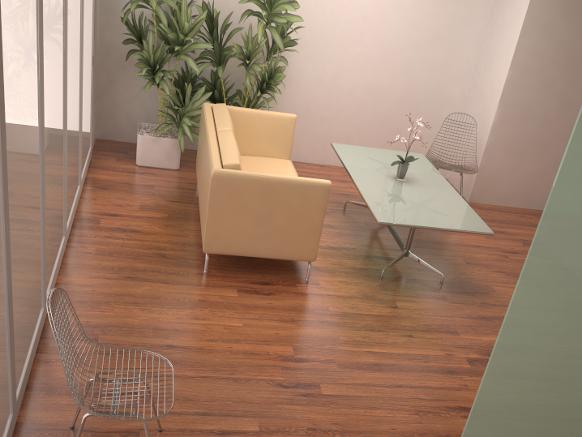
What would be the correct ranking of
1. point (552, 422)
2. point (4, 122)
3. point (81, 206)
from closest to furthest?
point (4, 122), point (552, 422), point (81, 206)

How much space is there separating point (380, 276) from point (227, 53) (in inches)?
105

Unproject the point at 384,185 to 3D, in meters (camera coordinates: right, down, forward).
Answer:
(0.79, -0.27, 6.11)

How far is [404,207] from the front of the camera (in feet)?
18.6

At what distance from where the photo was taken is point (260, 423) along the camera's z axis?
3.81 meters

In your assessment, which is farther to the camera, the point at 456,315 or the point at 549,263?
the point at 456,315

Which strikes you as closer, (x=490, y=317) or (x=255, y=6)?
(x=490, y=317)

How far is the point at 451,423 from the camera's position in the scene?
4087mm

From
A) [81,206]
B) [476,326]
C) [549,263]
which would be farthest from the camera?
[81,206]

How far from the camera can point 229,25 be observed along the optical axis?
713 cm

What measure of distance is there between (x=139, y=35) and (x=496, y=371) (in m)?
4.84

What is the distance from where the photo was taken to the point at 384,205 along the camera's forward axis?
18.6ft

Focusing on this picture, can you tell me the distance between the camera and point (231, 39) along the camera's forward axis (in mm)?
7536

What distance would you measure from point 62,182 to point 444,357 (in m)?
2.86

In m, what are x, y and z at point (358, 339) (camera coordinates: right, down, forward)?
(0.46, 0.82, 4.81)

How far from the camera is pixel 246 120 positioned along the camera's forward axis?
6.68 m

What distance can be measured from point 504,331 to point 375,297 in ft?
6.83

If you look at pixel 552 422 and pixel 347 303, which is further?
pixel 347 303

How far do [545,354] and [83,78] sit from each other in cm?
427

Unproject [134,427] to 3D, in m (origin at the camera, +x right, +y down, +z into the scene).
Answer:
(-0.81, 1.08, 3.62)

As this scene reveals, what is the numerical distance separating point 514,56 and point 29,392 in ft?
18.4

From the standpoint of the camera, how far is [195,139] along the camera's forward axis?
7882 millimetres

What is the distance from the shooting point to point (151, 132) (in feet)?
23.9
